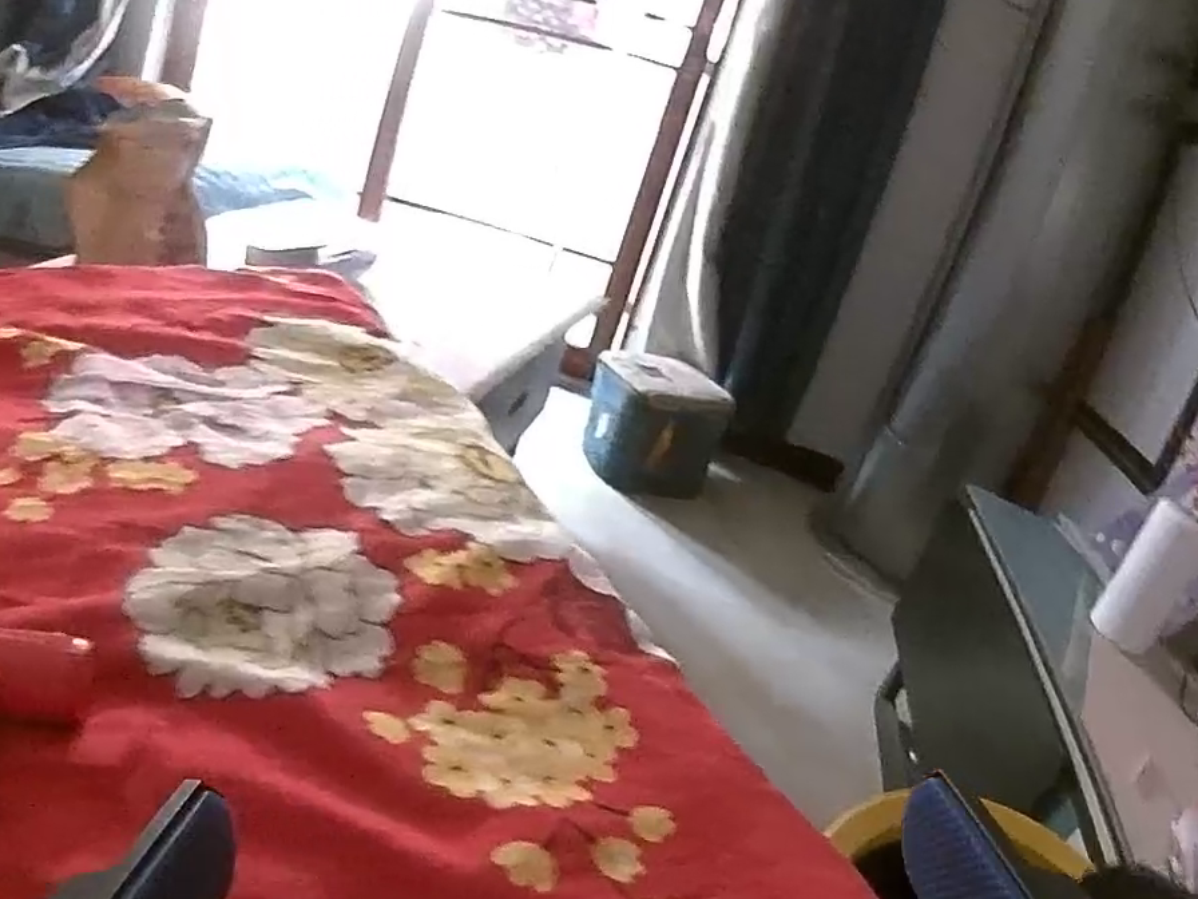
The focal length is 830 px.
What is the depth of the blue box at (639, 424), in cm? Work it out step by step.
Actual size ≈ 30.1 cm
Opposite edges: (589, 415), (721, 439)
Size in the image = √((721 - 589)² + (439 - 415)²) = 134 px
Distance = focal length × actual size / size in the image = 830 × 30.1 / 134 = 186.4 cm
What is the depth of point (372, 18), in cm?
199.7
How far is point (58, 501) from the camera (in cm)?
31.9
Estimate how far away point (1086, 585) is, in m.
1.026
